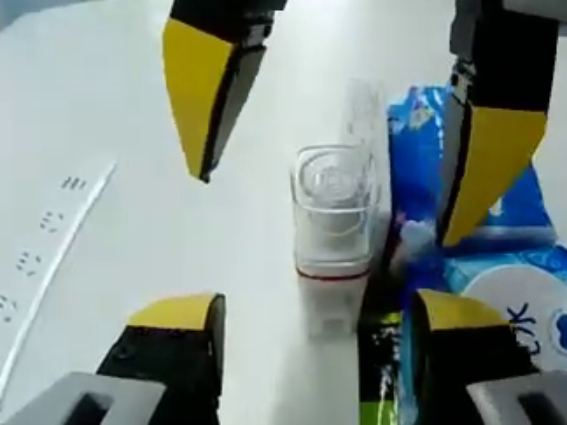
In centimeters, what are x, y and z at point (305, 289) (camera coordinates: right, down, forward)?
(0.8, 3.1, 14.9)

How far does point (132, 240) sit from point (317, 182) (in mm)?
183

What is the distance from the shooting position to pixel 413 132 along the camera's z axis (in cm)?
21.9

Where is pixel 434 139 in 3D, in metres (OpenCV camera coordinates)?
(0.092, -0.042, 0.209)

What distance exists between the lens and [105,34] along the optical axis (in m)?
0.49

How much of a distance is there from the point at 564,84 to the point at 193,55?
0.44 m

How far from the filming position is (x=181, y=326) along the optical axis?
91mm

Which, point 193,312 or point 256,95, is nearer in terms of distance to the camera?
point 193,312

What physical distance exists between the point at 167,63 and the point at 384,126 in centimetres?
15.2

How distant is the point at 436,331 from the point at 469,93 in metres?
0.06

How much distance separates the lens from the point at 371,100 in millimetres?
229

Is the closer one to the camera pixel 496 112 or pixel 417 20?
pixel 496 112

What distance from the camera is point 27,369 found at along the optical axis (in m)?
0.19

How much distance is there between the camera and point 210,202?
0.880 ft

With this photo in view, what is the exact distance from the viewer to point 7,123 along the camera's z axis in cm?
36.0

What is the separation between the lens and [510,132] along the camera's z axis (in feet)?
0.25

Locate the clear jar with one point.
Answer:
(333, 214)

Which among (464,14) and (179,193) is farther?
(179,193)
